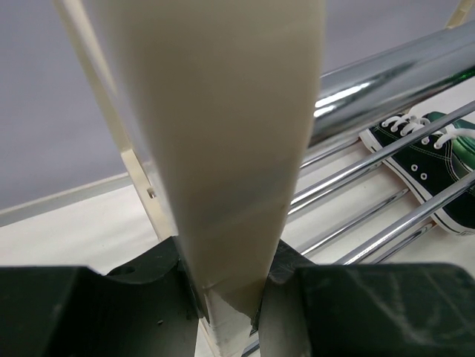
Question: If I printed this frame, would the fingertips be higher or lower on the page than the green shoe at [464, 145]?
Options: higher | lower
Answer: lower

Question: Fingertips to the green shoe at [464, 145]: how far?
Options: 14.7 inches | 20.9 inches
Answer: 14.7 inches

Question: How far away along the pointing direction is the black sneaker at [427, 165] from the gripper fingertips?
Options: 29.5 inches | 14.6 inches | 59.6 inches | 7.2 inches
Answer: 7.2 inches

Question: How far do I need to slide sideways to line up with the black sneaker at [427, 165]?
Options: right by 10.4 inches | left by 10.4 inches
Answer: right by 10.4 inches

